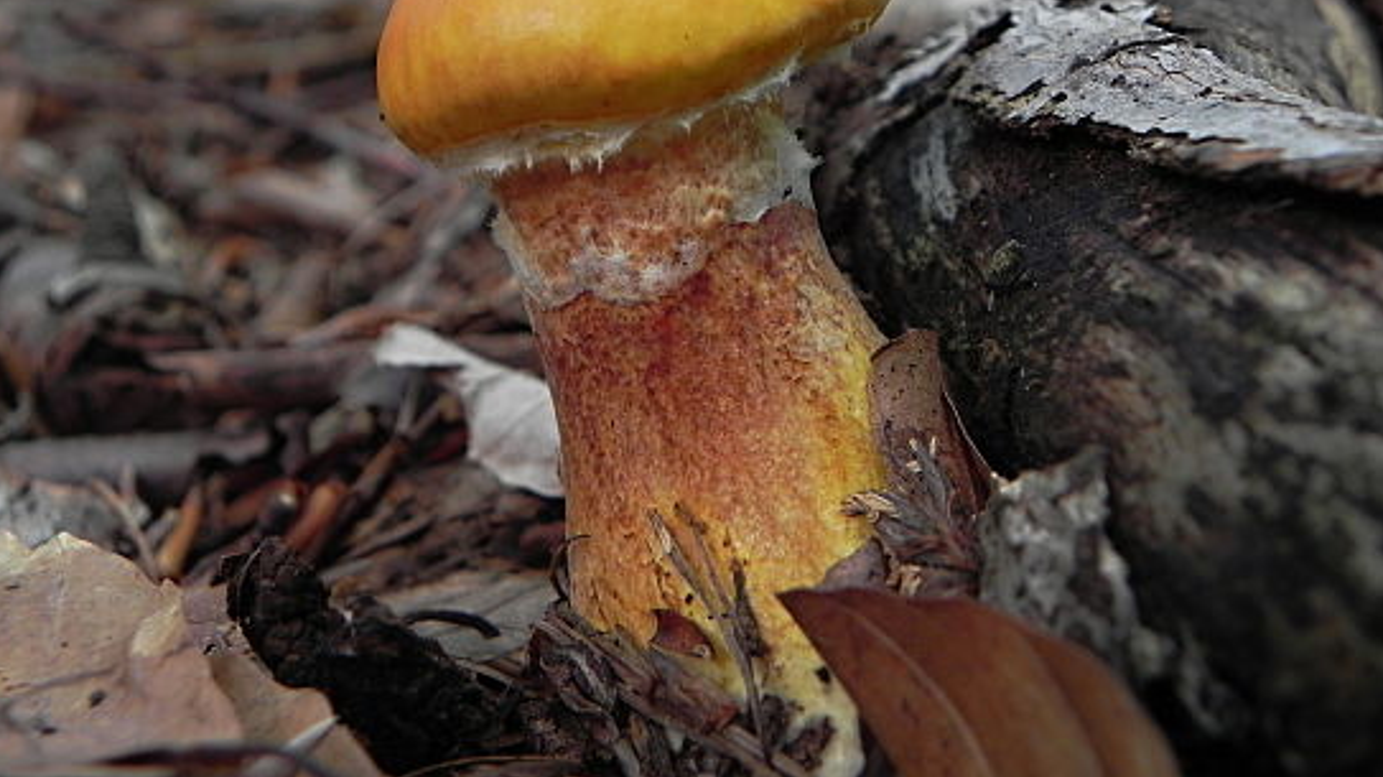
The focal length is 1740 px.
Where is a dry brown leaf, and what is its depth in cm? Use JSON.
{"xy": [925, 416], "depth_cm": 16.9}
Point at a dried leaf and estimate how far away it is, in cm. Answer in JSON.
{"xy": [490, 408], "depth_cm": 21.5}
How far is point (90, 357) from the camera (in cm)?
23.9
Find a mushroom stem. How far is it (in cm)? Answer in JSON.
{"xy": [701, 380], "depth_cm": 17.2}
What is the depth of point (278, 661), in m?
0.158
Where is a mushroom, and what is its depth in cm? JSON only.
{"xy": [668, 228], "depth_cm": 16.9}
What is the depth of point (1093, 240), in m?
0.157
